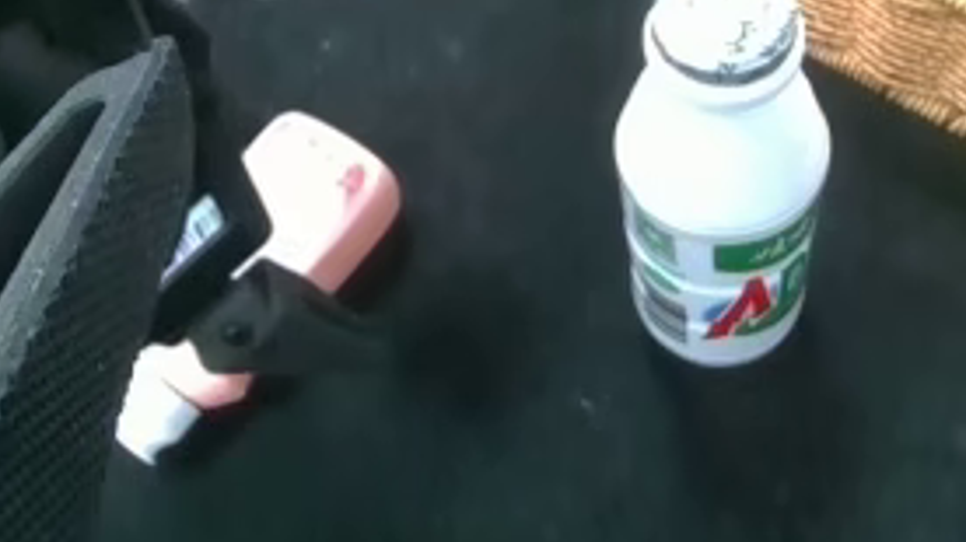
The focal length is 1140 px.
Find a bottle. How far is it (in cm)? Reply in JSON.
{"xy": [722, 131], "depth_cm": 24.7}
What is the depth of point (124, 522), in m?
0.350
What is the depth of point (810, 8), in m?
0.376
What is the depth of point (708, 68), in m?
0.230
